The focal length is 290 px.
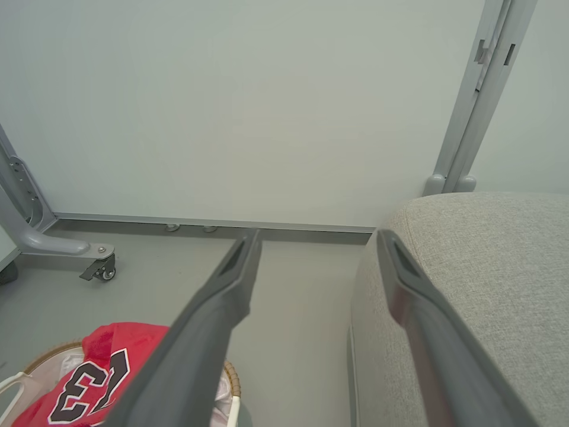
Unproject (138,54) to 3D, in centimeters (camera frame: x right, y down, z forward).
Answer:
(-26.9, -29.4, 54.8)

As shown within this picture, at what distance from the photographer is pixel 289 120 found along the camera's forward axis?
1.954 feet

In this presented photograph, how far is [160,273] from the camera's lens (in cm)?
73.0

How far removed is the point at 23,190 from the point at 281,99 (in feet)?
2.229

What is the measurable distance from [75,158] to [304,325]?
64.2 cm

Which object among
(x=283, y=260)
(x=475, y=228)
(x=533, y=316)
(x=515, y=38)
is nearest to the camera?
(x=533, y=316)

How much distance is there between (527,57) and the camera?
477 mm

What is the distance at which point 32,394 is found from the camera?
0.396m

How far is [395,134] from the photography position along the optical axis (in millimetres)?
589

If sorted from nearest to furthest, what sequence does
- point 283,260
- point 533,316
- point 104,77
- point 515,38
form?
point 533,316
point 515,38
point 104,77
point 283,260

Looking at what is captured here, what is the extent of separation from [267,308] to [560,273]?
517 millimetres

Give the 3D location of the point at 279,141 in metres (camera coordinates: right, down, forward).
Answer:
(-0.010, -0.154, 0.624)

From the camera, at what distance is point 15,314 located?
64.5cm

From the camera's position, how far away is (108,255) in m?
0.682

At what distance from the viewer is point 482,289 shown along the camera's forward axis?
0.784 ft

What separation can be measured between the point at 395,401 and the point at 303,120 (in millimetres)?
501

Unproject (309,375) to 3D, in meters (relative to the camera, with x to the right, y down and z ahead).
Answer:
(0.045, 0.292, 0.520)

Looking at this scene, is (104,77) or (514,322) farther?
(104,77)

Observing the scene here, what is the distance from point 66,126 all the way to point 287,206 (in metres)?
0.514

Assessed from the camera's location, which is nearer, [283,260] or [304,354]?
[304,354]

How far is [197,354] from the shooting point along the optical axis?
0.066 m

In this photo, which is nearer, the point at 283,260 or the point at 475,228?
the point at 475,228

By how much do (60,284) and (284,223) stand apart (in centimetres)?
54.8
